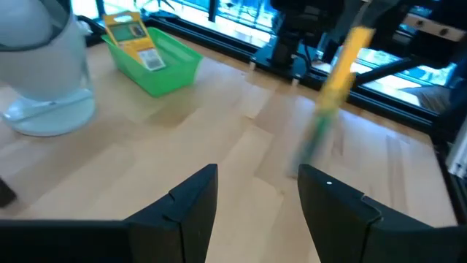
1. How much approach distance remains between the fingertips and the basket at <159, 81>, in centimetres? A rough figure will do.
Along the gripper's pointing direction, the basket at <159, 81> lies ahead of the fingertips by 29 centimetres.
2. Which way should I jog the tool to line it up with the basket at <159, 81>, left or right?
With respect to the fingers, the basket at <159, 81> is located on the left.
